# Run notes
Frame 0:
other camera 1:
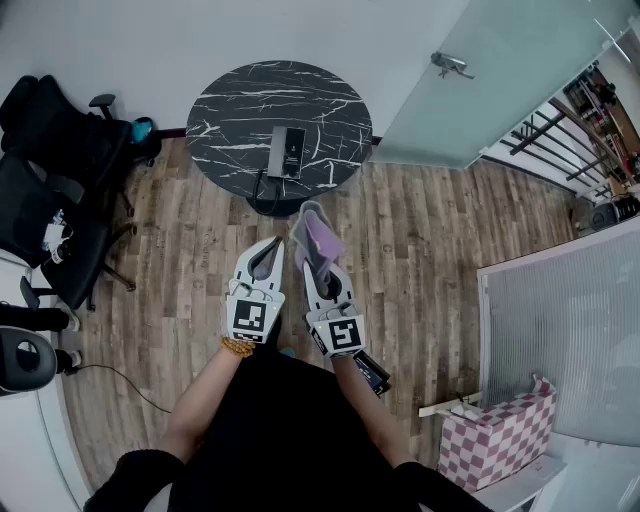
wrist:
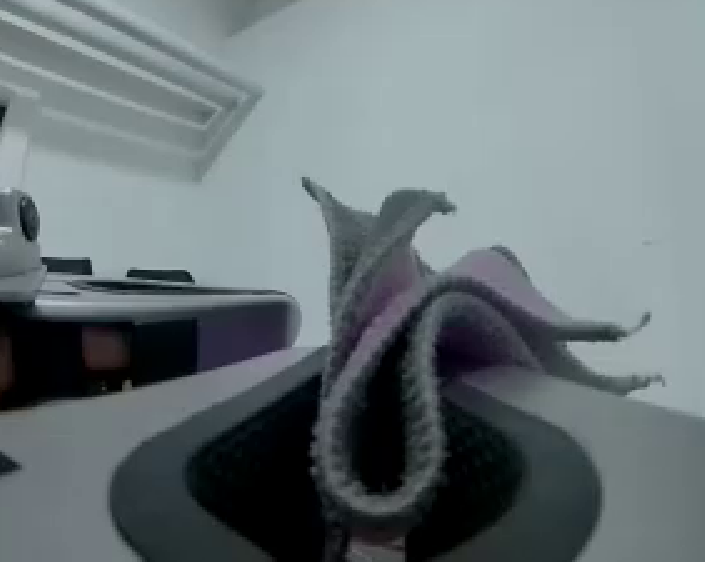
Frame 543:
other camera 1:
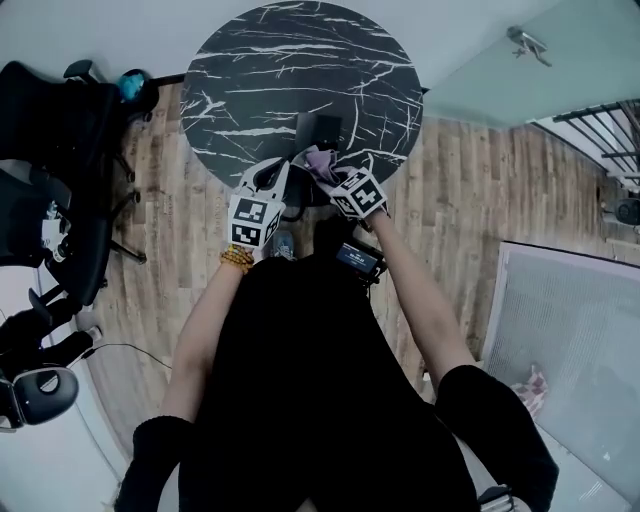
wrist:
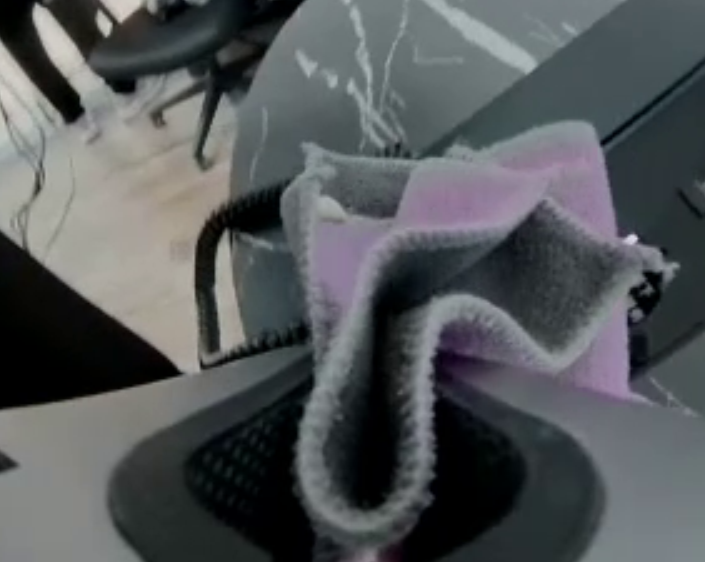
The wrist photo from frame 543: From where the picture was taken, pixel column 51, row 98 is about 1302 millimetres away.
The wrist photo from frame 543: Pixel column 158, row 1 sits 854 millimetres from the camera.
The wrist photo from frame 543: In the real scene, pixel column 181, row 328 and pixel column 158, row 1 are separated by 980 millimetres, point to point.
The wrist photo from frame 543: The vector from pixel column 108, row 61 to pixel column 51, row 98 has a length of 779 millimetres.
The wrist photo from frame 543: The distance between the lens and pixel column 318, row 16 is 286 millimetres.
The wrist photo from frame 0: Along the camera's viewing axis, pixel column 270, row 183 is 1724 millimetres out.
